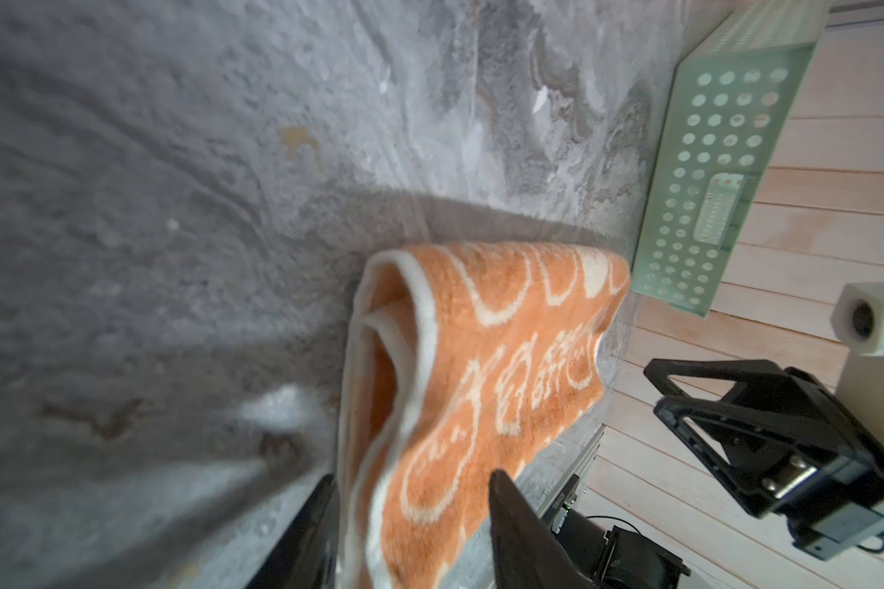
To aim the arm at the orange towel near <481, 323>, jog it 0.021 m to the right and 0.036 m up.
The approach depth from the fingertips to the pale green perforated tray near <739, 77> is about 0.249 m.
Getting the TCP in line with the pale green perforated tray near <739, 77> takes 0.265 m to the right and 0.117 m up.
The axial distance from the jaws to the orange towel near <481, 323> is 0.025 m.
